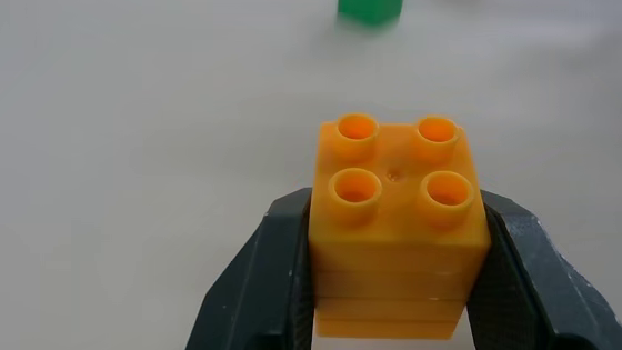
depth of the orange-yellow brick near (395,221)	0.08 m
the orange-yellow brick near (395,221) overall length	0.05 m
width of the orange-yellow brick near (395,221)	0.03 m
